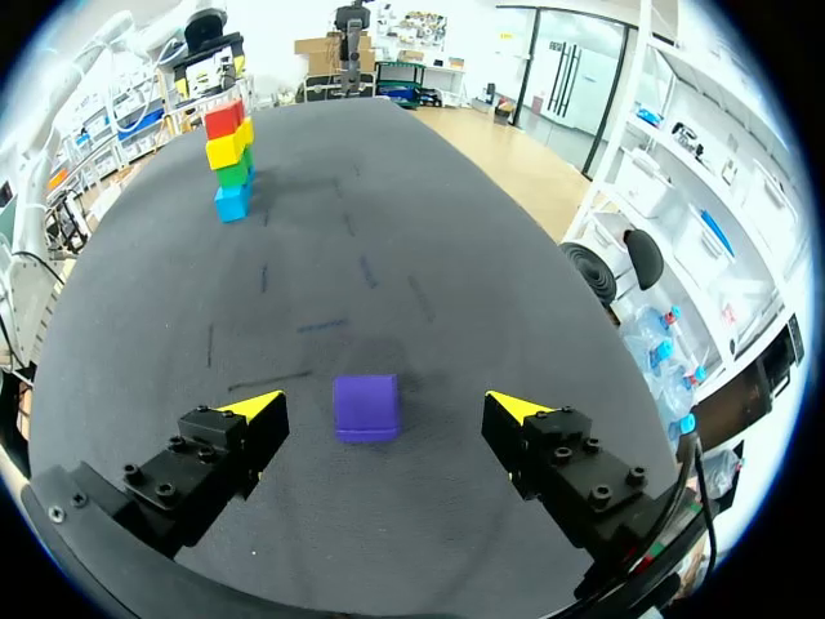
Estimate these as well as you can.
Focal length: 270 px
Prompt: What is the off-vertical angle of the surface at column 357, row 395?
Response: 90°.

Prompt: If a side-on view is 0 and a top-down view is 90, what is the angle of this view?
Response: 54°.

